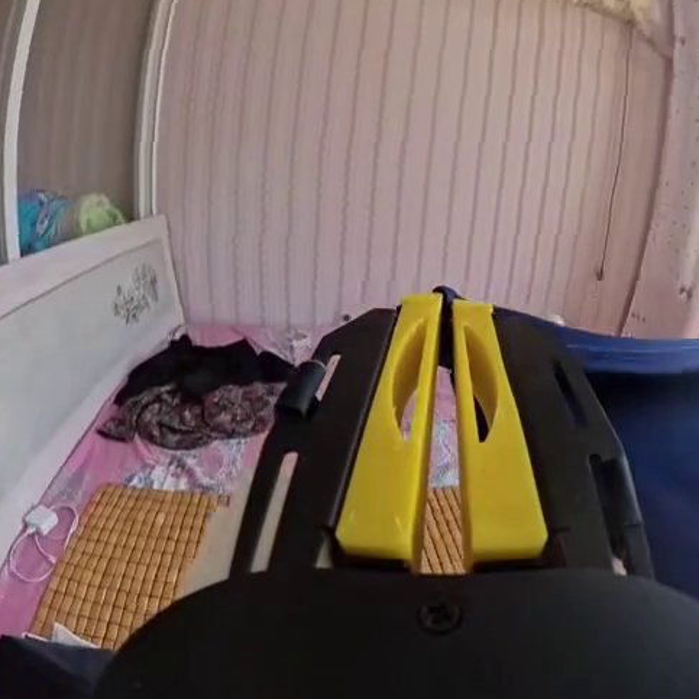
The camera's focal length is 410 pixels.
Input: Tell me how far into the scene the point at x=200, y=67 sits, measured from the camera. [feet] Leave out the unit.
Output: 5.0
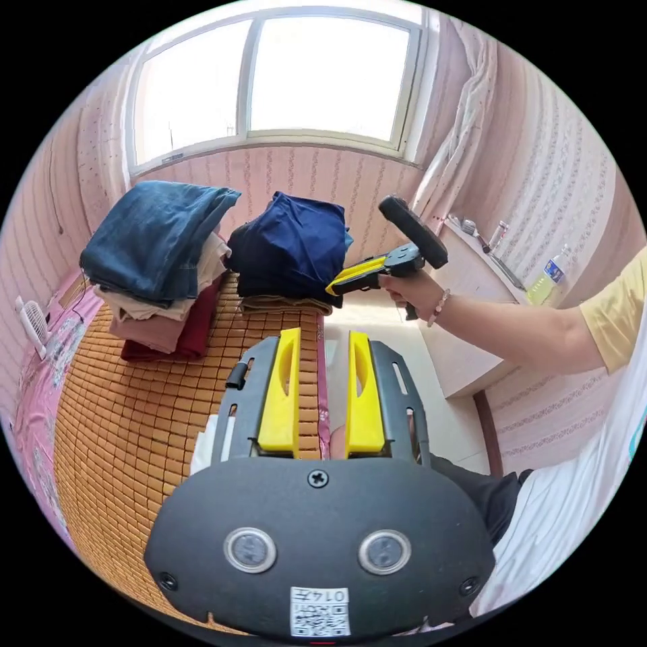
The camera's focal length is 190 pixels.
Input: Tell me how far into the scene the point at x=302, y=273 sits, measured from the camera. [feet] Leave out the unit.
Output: 1.2
